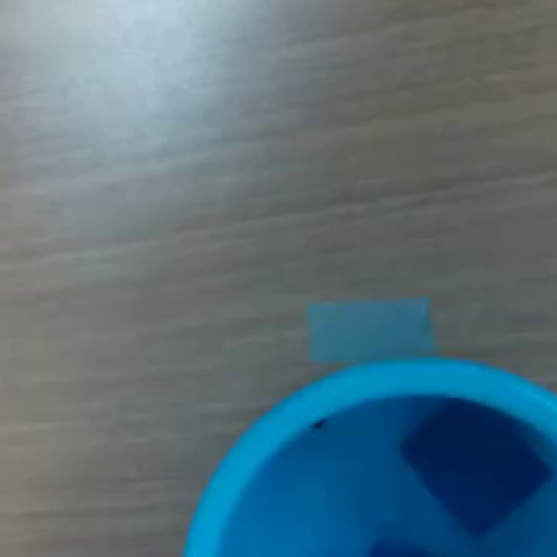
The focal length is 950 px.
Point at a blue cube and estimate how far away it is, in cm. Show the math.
Location: (470, 454)
Edges: (436, 415), (519, 506)
Span in pixels = √((519 - 436)² + (506 - 415)²) = 123 px
Physical span ≈ 3.2 cm
Depth = focal length × physical span / span in pixels = 950 × 3.2 / 123 = 24.7 cm
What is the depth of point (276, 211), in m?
0.261
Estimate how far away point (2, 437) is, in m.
0.271
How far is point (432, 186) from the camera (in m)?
0.258
